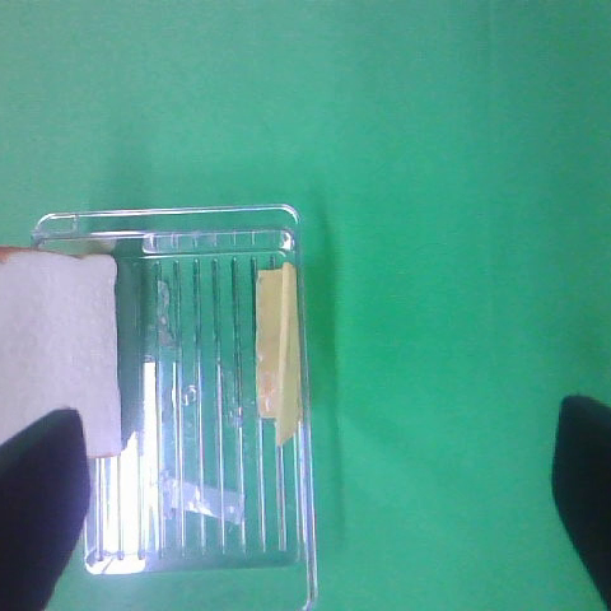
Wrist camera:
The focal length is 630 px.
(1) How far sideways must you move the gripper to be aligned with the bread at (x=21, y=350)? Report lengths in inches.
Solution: Estimate: 4.6 inches to the left.
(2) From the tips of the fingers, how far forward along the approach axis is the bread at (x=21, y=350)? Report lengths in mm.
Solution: 135 millimeters forward.
